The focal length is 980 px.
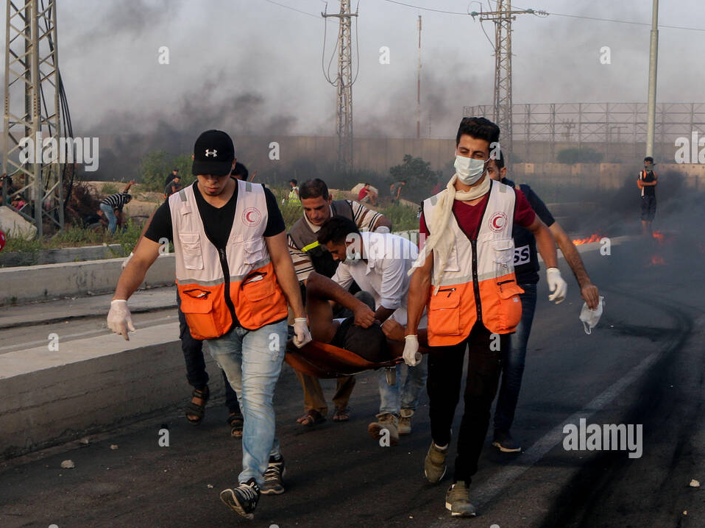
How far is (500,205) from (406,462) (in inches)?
74.4

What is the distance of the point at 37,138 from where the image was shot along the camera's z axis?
1920cm

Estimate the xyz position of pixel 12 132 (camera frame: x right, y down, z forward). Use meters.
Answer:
(-6.77, -2.63, 19.82)

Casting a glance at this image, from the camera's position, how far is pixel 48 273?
14.2m

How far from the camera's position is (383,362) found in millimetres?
6092

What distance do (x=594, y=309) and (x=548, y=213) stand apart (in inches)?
42.8

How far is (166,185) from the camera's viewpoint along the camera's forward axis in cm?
1617

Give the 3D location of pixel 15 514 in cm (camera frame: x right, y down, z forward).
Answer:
(-174, 129, 510)

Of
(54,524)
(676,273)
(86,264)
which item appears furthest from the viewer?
(676,273)

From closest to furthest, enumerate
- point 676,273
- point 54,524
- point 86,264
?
point 54,524 < point 86,264 < point 676,273

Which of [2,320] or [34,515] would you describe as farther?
[2,320]

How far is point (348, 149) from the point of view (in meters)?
61.9

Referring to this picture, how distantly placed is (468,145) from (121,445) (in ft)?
10.3

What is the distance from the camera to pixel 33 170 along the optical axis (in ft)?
65.2

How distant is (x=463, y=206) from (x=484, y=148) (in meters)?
0.31

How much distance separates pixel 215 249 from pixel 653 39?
2227 centimetres

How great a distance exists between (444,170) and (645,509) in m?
59.8

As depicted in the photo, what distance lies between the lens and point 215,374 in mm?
8058

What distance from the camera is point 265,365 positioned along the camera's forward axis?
5.04m

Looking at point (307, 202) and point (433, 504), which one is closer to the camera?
point (433, 504)

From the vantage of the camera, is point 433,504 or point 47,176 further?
point 47,176

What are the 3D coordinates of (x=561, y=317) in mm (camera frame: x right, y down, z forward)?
(2759, 703, 12841)

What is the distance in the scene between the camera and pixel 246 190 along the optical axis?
508cm
